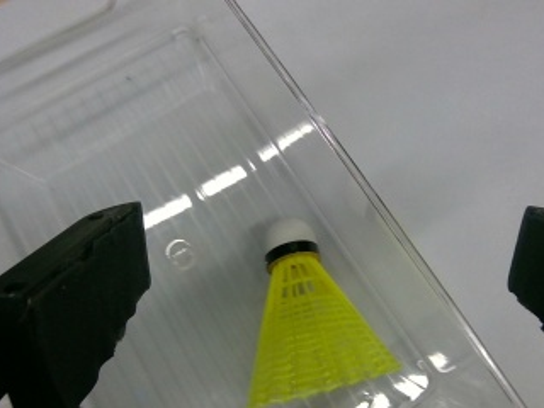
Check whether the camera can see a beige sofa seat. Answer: no
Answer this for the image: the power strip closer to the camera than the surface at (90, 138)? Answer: not visible
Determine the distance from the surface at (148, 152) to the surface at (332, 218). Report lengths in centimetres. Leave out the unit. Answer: 11.0
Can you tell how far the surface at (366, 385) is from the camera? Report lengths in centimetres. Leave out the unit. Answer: 18.1
